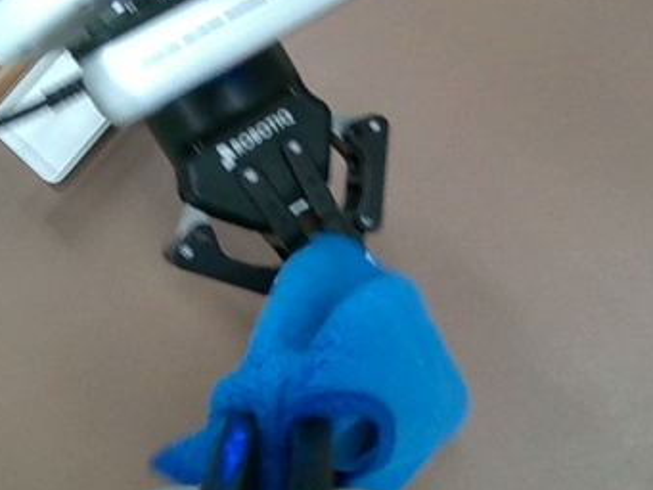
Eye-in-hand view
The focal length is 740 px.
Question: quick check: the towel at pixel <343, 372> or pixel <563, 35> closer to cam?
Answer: the towel at pixel <343, 372>

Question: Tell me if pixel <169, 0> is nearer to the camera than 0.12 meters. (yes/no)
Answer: no

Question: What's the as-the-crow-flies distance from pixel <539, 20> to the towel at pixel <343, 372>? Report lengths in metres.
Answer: 0.510 meters

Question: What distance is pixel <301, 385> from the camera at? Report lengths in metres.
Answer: 0.153 meters

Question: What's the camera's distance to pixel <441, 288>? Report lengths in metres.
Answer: 0.553 meters

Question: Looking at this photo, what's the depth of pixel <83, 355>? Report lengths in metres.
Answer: 0.611 meters

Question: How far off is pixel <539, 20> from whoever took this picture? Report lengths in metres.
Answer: 0.588 meters

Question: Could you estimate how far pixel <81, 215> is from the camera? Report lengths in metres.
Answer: 0.646 meters

